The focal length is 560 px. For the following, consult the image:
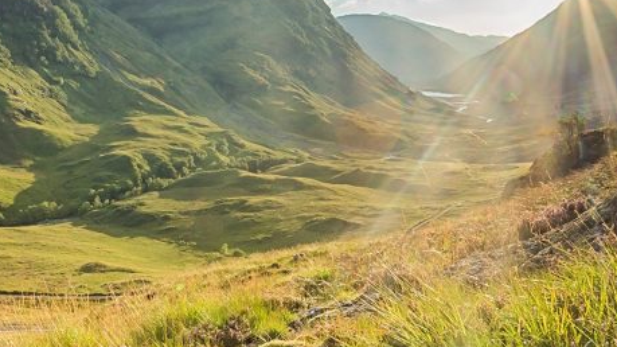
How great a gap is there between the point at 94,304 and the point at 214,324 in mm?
6254

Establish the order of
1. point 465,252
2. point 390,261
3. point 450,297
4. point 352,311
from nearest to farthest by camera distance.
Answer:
point 450,297 → point 352,311 → point 390,261 → point 465,252

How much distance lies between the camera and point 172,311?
929 centimetres

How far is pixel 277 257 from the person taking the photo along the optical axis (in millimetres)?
43861

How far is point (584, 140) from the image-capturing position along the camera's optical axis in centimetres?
3088

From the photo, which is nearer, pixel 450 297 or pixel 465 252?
pixel 450 297

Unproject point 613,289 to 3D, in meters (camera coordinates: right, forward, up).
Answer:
(2.00, 3.80, -0.75)

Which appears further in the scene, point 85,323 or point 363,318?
point 85,323

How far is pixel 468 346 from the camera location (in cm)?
372

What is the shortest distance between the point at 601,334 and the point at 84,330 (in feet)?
26.0

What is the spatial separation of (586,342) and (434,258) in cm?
596

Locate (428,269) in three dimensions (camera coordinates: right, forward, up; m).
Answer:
(1.53, 7.34, -1.22)

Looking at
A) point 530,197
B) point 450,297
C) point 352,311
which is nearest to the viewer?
point 450,297

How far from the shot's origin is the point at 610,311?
11.3 feet

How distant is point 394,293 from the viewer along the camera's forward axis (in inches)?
227

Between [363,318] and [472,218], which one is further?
[472,218]

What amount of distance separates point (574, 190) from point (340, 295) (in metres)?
10.6

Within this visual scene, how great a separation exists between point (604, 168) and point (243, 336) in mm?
16870

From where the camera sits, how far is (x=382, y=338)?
452 centimetres

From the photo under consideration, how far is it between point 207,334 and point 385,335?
4178 millimetres

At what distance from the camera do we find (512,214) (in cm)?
1666

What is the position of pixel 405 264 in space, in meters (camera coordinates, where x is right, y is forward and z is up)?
(1.32, 7.84, -1.23)

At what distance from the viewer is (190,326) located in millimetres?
8844
